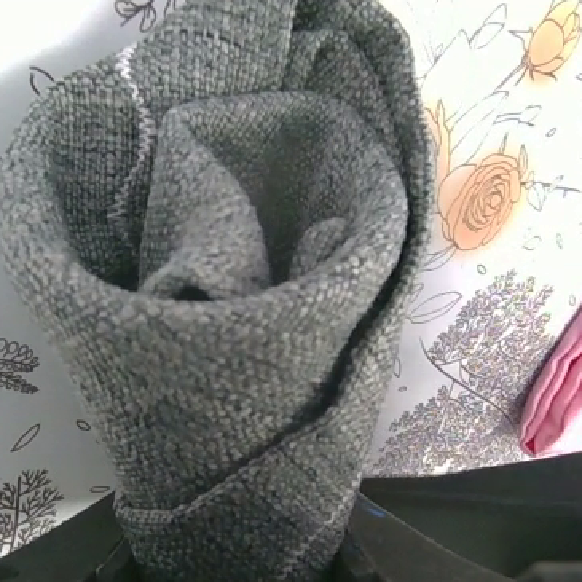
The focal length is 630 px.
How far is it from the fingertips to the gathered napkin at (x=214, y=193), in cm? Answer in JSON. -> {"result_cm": 8}
